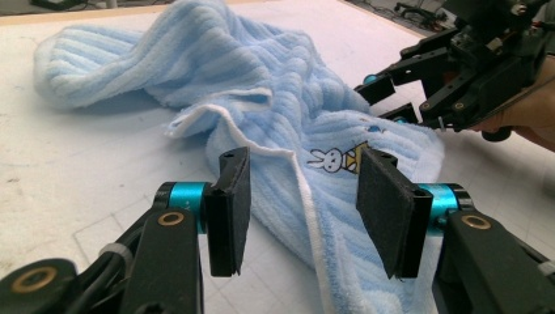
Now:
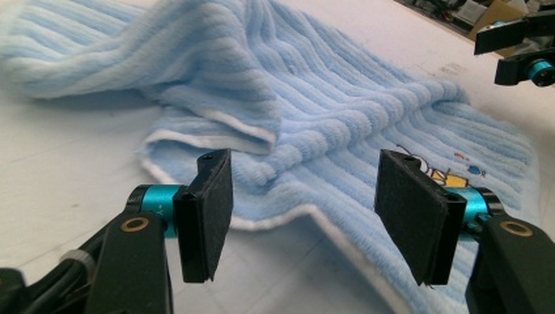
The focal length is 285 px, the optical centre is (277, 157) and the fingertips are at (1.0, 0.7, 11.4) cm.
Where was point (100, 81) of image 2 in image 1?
[124, 81]
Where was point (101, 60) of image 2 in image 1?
[122, 65]
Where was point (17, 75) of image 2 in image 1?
[61, 89]
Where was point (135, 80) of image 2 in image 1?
[150, 77]
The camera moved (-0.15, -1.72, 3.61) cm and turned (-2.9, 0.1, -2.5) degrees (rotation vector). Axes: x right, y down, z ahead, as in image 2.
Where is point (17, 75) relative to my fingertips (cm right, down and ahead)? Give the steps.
In image 1: (61, 89)
Lens distortion: small
Without the rotation = (61, 89) rotated by (2.9, -0.1, 2.5) degrees = (61, 64)
Parallax in x = 61 - 17 = 44 px
Pixels from centre = 61 - 277 = -216 px
Depth = (focal length · move right - pixels from centre · move ahead) / parallax = (285 · (-0.15) - (-216) · 3.61) / 44 = (-42.75 - (-779.76)) / 44 = 737.01 / 44 = 16.8 cm
Right of the camera ≈ -15.5 cm
Down from the camera ≈ -4.9 cm
From the fingertips = (right, down, depth) - fingertips = (-15.5, -4.9, 16.8) - (1.0, 0.7, 11.4) = (-16.5, -5.6, 5.4) cm
Between the fingers? no
